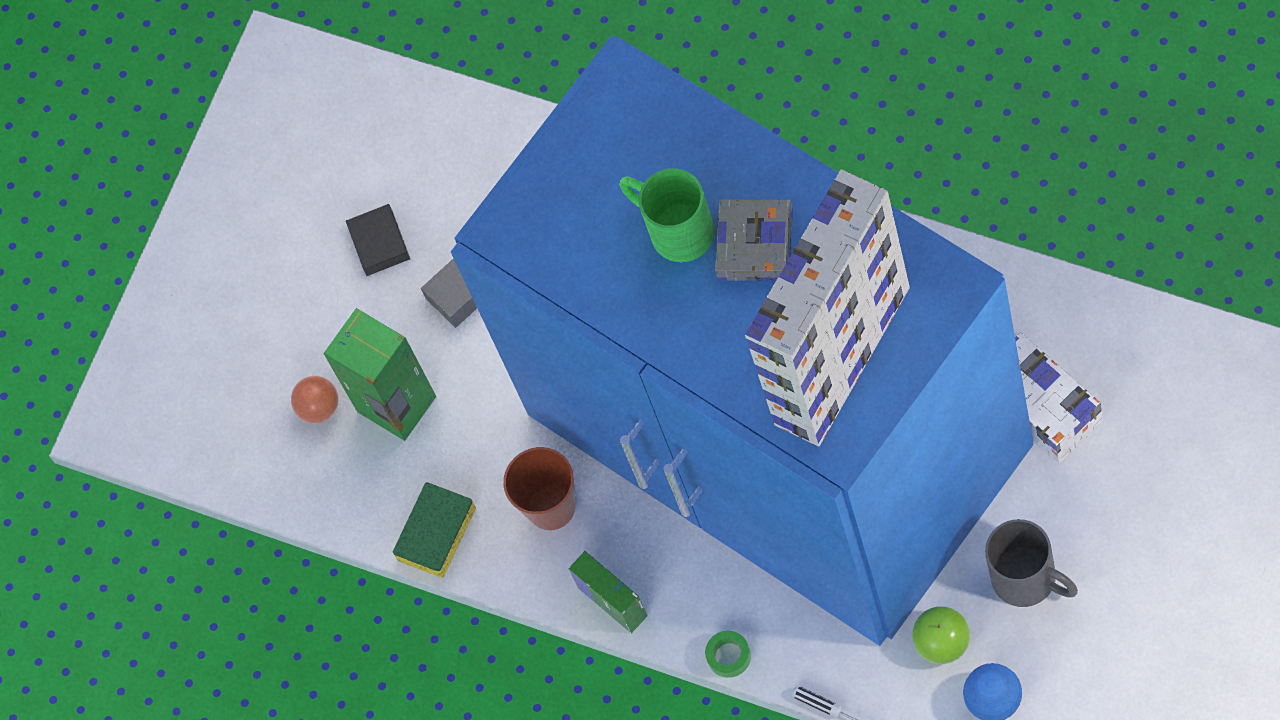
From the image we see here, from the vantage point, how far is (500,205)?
473.6 cm

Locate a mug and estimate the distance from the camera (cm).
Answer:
(1024, 564), 503.3 cm

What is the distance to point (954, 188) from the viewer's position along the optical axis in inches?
232.47

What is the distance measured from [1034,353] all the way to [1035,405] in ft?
0.211

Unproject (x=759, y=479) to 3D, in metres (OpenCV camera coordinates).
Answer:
(0.128, 0.128, 4.700)

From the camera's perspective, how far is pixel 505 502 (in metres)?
5.156

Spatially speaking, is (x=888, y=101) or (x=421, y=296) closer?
(x=421, y=296)

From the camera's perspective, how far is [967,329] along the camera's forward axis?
4.606 m

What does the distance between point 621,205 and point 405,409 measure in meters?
0.554

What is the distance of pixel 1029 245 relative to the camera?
585.9 cm

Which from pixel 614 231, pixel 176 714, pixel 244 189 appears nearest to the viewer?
pixel 614 231

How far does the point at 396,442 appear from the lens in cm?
520.4

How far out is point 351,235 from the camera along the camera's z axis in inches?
208.12

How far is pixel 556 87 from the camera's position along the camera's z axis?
238.00 inches

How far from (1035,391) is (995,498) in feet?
0.440

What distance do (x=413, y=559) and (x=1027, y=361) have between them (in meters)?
0.750

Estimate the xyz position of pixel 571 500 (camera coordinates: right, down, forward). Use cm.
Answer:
(-7.9, 16.3, 508.0)

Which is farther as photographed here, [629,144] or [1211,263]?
[1211,263]
